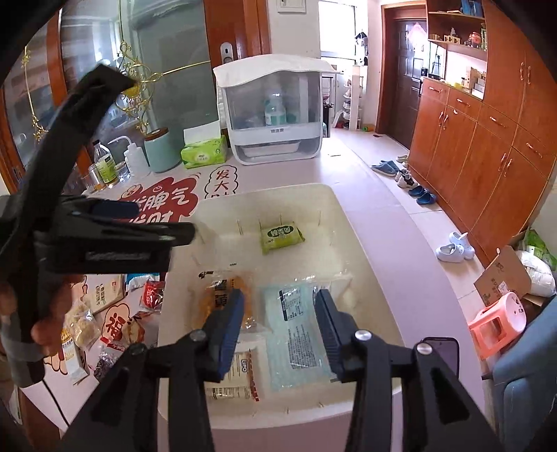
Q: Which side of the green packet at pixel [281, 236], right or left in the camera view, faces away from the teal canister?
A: Right.
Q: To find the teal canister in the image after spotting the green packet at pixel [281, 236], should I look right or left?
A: Left.
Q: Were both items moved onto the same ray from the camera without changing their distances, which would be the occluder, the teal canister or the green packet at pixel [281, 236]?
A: The green packet.
